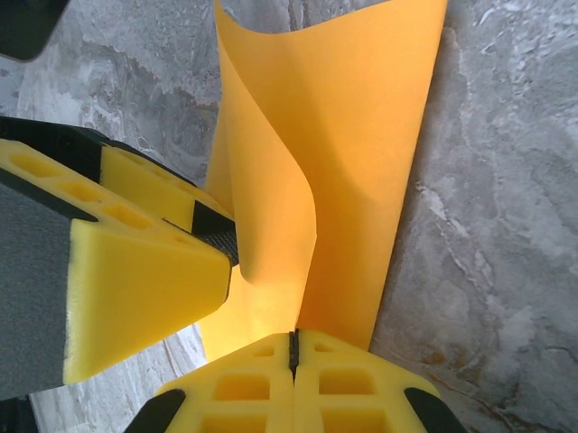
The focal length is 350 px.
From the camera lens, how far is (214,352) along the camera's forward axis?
14.0 centimetres

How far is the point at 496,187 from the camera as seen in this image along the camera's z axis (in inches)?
3.01

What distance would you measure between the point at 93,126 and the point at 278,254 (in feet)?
0.75

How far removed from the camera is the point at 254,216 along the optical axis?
10.8cm

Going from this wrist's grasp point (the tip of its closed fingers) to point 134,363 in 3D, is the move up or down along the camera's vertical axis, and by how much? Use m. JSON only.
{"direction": "down", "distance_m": 0.047}

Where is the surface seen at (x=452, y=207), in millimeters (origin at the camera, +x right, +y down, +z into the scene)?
(38, -2, 83)

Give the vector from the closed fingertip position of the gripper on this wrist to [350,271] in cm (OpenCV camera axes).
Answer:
(1.6, -2.0, 0.5)

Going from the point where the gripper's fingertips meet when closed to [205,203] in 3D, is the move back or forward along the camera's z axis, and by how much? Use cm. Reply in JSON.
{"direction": "forward", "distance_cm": 3.6}

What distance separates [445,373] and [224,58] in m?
0.12

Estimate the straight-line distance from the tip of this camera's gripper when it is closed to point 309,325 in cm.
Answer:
1.4

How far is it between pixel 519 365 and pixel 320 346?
1.63 inches

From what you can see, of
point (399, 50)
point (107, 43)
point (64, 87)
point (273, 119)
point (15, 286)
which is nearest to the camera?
point (15, 286)

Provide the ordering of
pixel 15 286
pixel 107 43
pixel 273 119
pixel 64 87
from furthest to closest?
pixel 64 87
pixel 107 43
pixel 273 119
pixel 15 286

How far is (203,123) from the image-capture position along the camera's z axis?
0.16m

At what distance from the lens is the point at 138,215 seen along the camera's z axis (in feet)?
0.29

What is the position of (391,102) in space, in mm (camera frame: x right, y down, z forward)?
(26, -30, 91)

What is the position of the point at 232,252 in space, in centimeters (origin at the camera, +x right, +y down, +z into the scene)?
(-2.1, 1.3, 12.9)

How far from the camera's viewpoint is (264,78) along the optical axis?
0.12m

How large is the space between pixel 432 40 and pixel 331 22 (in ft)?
0.11

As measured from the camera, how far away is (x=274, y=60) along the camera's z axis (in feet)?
0.39

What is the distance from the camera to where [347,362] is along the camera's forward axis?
7.3 cm

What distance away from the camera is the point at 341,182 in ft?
0.33

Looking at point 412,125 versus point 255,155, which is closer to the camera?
point 412,125

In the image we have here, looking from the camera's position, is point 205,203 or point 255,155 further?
point 205,203

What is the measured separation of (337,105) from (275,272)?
0.05 metres

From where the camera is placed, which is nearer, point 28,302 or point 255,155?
point 28,302
